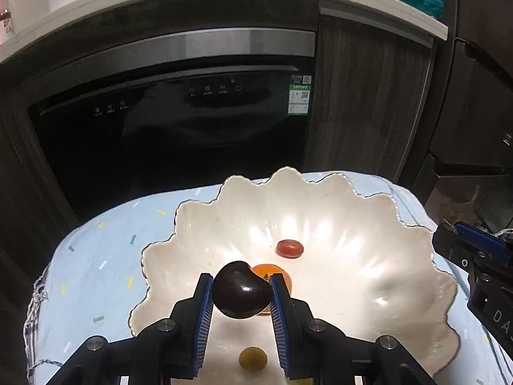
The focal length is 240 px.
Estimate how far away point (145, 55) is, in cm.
31.2
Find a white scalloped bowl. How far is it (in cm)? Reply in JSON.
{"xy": [380, 297], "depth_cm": 21.2}
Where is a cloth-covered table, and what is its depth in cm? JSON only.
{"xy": [94, 261], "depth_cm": 25.9}
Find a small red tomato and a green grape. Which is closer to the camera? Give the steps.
Small red tomato: pixel (289, 248), depth ≈ 24.9 cm
Green grape: pixel (251, 358), depth ≈ 17.0 cm
Compare the depths: 17.0 < 24.9
Closer to the camera: green grape
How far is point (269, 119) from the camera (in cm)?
44.4
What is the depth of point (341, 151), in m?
0.52
